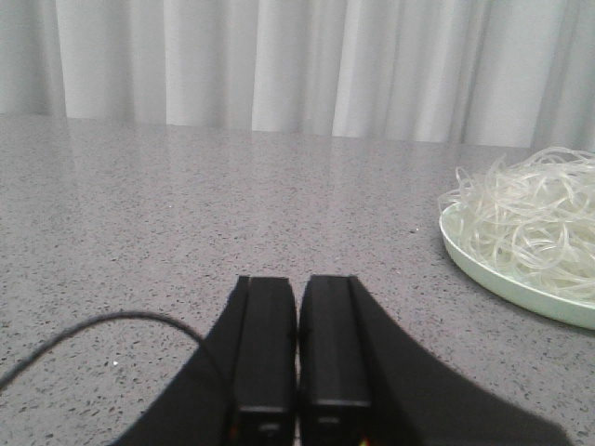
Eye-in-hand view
[INFO] the point at <76, 68> depth estimate: 68 centimetres.
[INFO] more distant: the point at <376, 34> or the point at <553, 205>: The point at <376, 34>.
[INFO] farthest of the point at <561, 275> and the point at <87, 190>: The point at <87, 190>.
